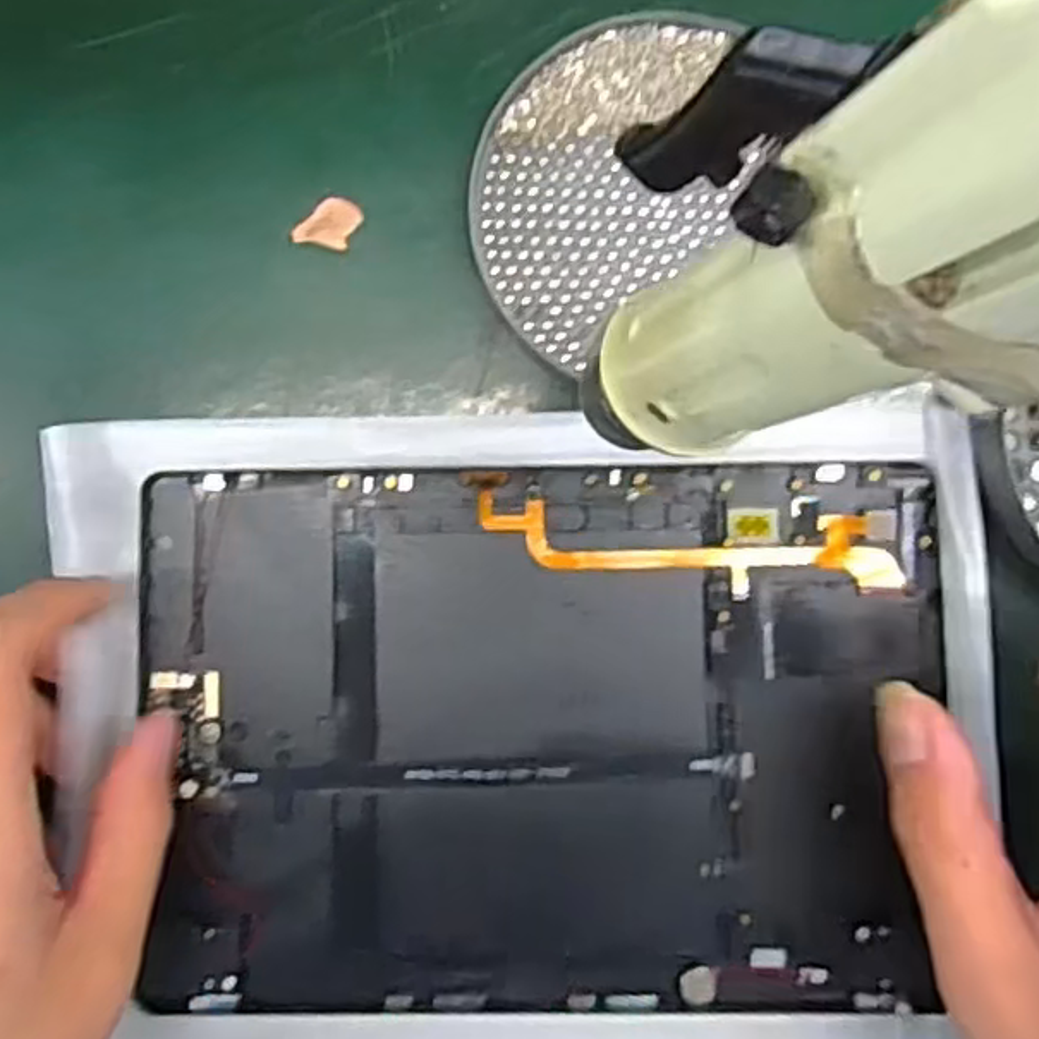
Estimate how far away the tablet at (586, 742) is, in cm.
30.6
